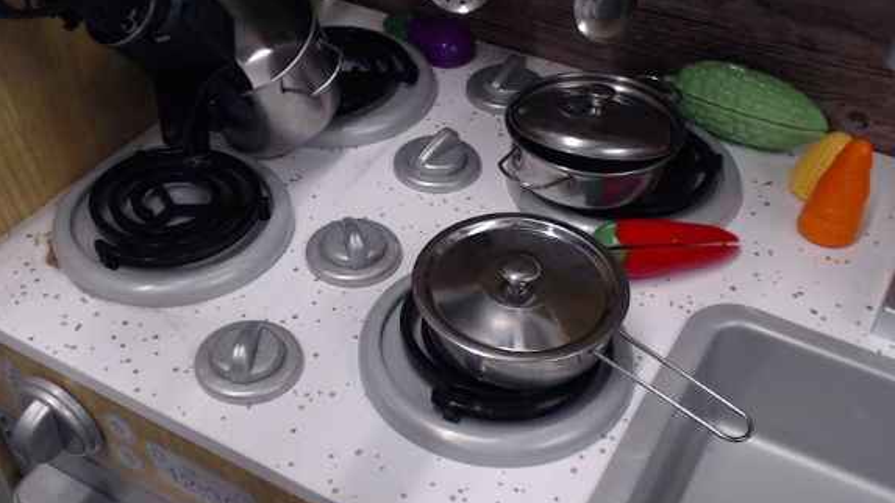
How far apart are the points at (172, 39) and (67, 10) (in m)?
0.049
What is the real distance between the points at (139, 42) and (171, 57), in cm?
2.5
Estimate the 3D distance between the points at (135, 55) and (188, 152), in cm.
5.8
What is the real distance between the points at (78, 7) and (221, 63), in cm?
8.0
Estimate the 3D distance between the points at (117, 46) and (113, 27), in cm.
1.2
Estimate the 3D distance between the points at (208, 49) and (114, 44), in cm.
4.5
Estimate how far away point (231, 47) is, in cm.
49.2
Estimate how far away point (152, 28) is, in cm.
45.5
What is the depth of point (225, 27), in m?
0.487
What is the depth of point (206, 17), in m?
0.468
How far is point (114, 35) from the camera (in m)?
0.453
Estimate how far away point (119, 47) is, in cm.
45.9
